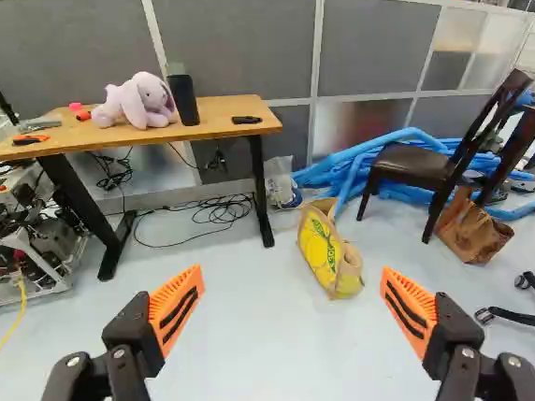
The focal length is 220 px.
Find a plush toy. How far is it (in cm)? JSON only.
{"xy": [137, 102], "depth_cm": 79.4}
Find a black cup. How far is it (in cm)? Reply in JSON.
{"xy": [183, 98], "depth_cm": 83.7}
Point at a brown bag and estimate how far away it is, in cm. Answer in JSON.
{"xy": [471, 227], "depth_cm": 123.8}
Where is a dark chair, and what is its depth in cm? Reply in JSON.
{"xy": [420, 164], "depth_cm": 126.6}
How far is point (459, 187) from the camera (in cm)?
134.1
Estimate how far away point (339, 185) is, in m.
1.721
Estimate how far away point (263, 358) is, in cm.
91.1
